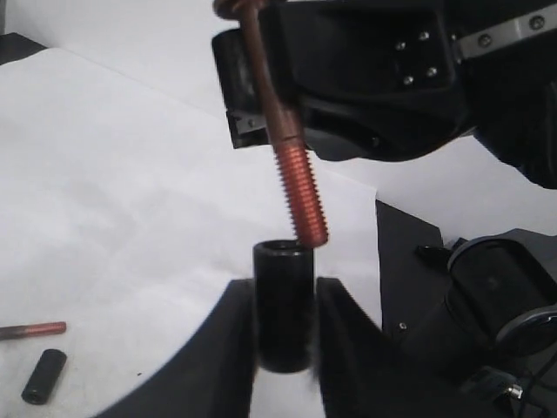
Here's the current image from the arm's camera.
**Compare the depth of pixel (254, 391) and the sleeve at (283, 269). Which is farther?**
Pixel (254, 391), by depth.

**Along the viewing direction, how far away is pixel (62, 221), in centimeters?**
Its depth is about 41.8 centimeters.

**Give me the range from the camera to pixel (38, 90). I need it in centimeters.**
56.5 centimeters, roughly.

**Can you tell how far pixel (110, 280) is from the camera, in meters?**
Roughly 0.387 meters from the viewpoint.

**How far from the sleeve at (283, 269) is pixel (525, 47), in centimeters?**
Approximately 11.4 centimeters.

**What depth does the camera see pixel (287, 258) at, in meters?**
About 0.107 meters from the camera.

